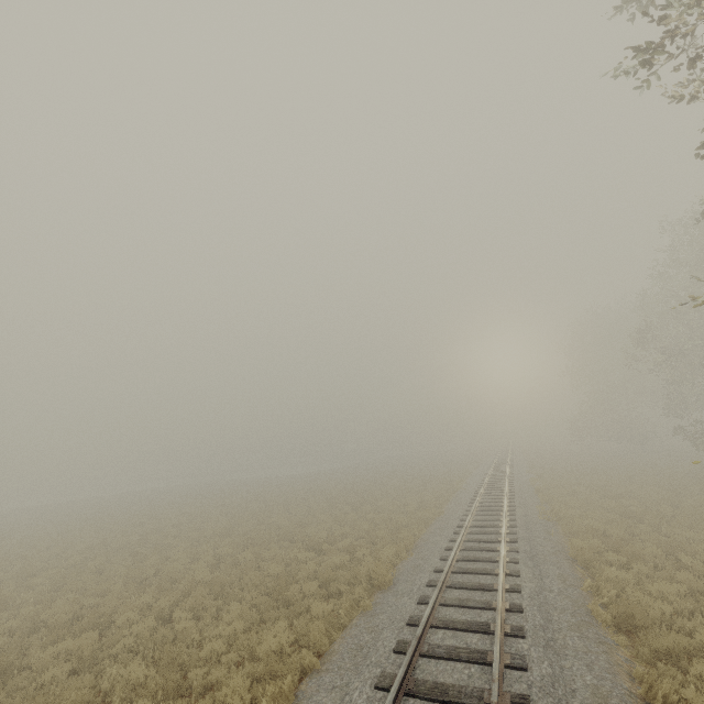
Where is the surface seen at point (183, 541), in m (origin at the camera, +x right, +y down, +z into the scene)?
(-8.77, 9.85, 18.28)

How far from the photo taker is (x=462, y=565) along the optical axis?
446 inches

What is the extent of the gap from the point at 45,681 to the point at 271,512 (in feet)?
61.5

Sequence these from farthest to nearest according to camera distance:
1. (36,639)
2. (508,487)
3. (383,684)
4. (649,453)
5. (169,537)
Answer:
(649,453), (508,487), (169,537), (36,639), (383,684)

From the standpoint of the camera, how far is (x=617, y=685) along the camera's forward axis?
594cm

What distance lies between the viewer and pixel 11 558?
1938cm

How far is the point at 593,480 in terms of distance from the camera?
82.4 feet

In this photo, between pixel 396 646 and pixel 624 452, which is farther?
pixel 624 452

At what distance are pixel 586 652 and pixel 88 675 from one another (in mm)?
10614

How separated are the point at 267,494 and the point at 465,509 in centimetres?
2205

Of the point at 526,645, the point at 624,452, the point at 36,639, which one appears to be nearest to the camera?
the point at 526,645

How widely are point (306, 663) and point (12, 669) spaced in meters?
7.33

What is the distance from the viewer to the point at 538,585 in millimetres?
9625

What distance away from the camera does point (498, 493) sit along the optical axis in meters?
23.0

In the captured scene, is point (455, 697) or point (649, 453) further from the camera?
point (649, 453)

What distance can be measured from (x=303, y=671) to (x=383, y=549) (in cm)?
676

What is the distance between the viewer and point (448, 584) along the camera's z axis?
9.90m

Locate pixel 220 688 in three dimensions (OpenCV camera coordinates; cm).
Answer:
(-282, 722, 756)

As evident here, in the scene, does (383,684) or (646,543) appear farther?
(646,543)

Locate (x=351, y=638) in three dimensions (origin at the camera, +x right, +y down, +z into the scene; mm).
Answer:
(-13, 6608, 8117)

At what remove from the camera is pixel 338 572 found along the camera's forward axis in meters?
12.5
